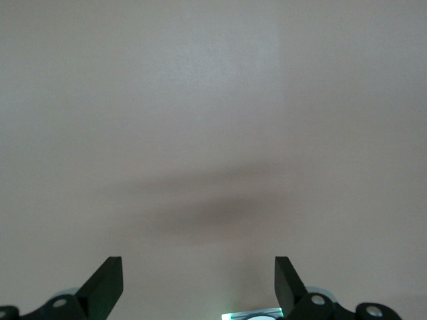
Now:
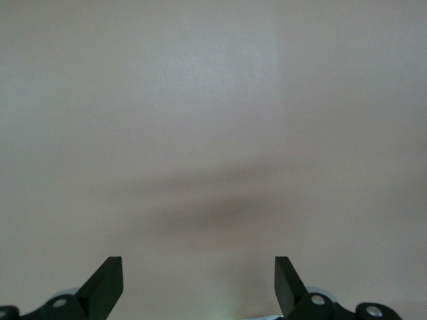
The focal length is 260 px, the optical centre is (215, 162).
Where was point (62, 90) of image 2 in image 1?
[59, 77]
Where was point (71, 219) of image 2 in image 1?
[67, 209]
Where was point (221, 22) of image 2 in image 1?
[222, 10]
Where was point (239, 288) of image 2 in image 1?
[237, 282]
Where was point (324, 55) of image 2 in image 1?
[327, 45]
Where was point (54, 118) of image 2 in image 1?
[51, 106]
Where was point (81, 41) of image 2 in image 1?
[78, 27]
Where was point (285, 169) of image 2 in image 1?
[285, 161]
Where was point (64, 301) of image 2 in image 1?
on the gripper
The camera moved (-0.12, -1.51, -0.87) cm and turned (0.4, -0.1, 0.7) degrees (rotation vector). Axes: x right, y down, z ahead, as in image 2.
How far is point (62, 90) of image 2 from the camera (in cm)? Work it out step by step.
Same point in image 1: (59, 77)
Lens distortion: small
Corrected for the turn = (59, 77) rotated by (-0.4, 0.1, -0.7) degrees = (59, 81)
Shift in y = 81 - 90 = -9 px, too small to triangulate
Depth ~ 53.6 cm
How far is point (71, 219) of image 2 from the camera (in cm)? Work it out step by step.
Same point in image 1: (67, 209)
Lens distortion: small
Corrected for the turn = (67, 209) rotated by (-0.4, 0.1, -0.7) degrees = (68, 213)
Shift in y = 213 - 219 = -6 px, too small to triangulate
Depth ~ 58.9 cm
